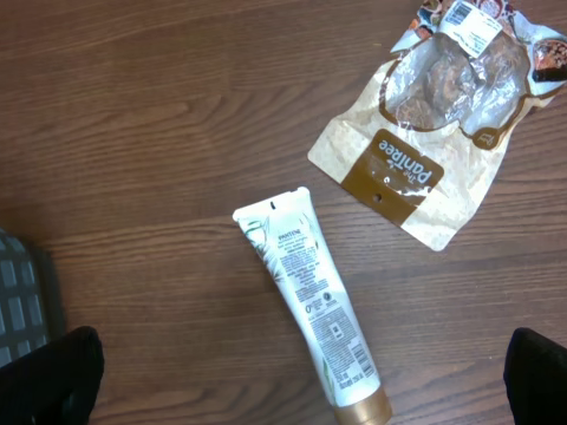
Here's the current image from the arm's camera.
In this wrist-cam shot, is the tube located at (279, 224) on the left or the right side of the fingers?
Left
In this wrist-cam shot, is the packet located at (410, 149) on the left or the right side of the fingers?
Right
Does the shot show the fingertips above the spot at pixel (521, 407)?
Yes
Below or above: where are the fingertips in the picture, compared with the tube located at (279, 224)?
Below
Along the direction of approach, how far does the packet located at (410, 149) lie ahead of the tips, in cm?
~27.5 centimetres
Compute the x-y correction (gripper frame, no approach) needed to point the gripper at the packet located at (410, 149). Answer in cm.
10.3 centimetres right; 3.0 centimetres down
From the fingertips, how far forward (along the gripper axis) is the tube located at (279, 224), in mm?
~235 millimetres
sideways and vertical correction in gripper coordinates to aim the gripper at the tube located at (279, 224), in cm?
1.8 centimetres left; 8.9 centimetres down
